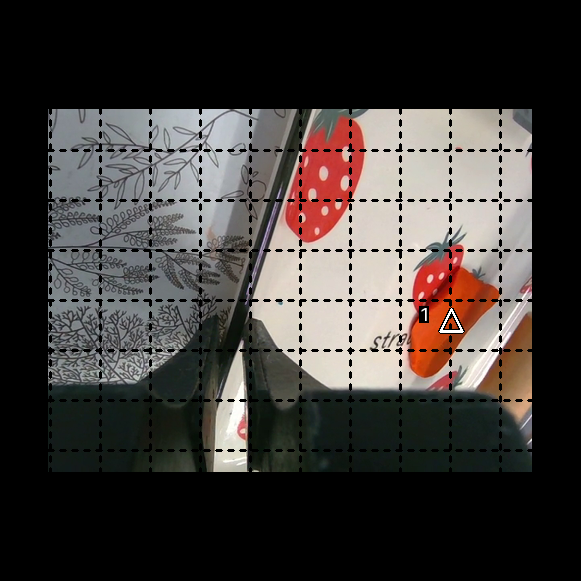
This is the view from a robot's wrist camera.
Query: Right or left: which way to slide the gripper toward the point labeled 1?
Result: Right
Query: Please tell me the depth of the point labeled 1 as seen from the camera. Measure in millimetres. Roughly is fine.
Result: 257 mm
